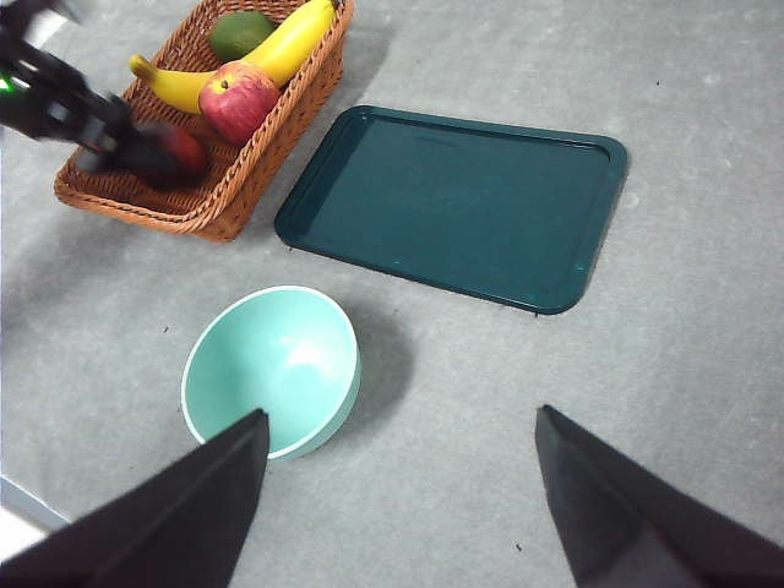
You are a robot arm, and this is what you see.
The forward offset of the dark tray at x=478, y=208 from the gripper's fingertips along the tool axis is 332 mm.
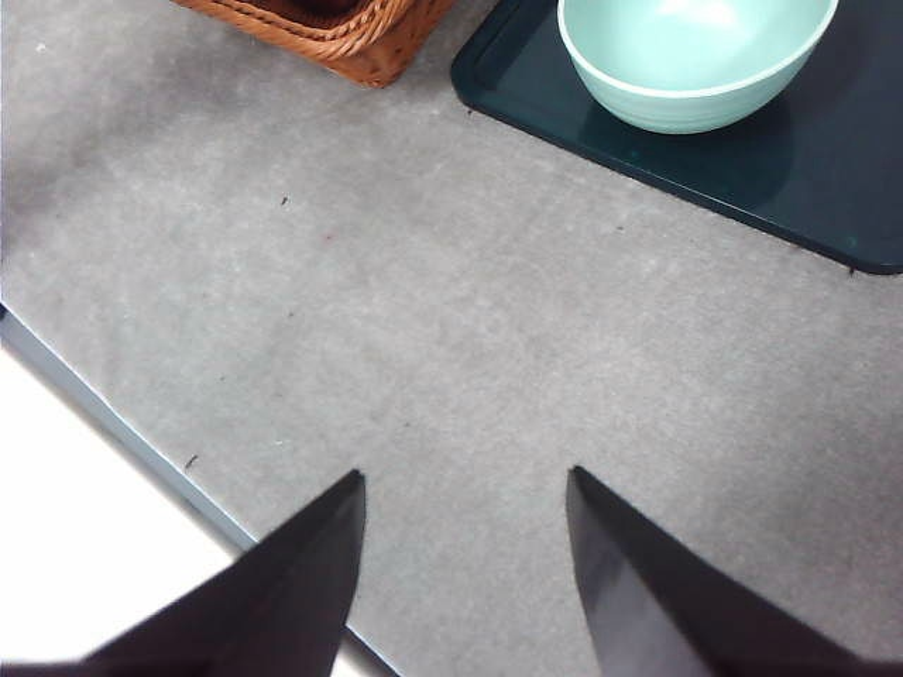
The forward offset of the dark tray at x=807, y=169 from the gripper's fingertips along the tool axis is 205 mm.
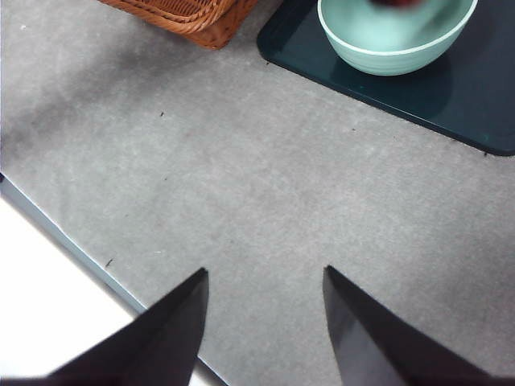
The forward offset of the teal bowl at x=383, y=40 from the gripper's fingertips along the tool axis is 262 mm.
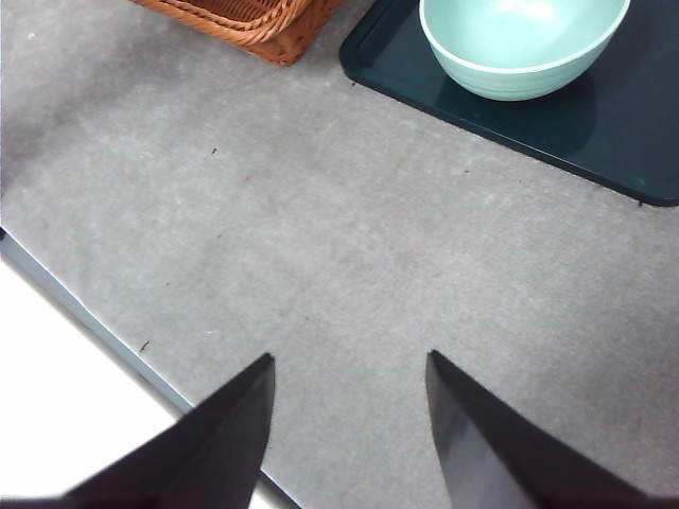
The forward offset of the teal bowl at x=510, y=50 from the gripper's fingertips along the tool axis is 265 mm.
